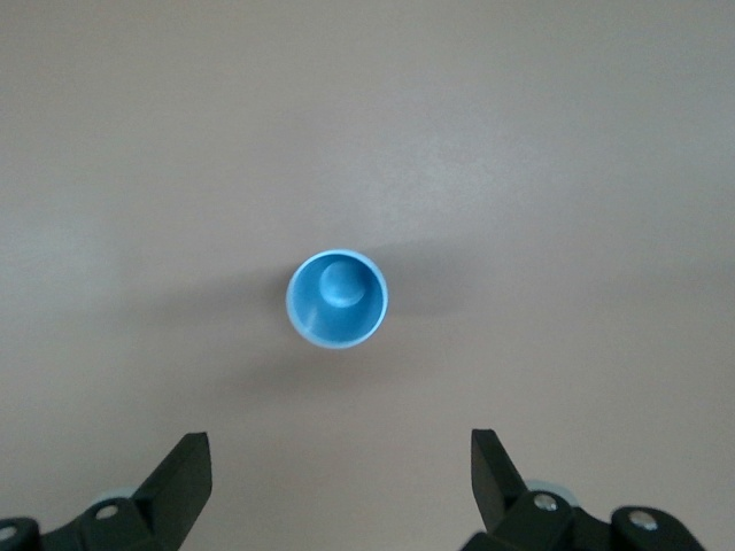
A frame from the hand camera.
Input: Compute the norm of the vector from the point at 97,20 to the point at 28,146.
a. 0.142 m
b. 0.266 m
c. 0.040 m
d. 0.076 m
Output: a.
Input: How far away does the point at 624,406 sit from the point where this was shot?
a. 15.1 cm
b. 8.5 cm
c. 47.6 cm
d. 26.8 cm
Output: c.
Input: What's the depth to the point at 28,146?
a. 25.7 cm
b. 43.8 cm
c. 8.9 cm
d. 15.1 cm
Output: b.
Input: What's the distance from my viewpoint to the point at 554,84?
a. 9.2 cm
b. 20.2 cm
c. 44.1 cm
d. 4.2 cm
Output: c.
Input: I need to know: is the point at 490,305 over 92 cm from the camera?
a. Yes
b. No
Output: b.
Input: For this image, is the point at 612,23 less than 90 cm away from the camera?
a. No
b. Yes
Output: b.
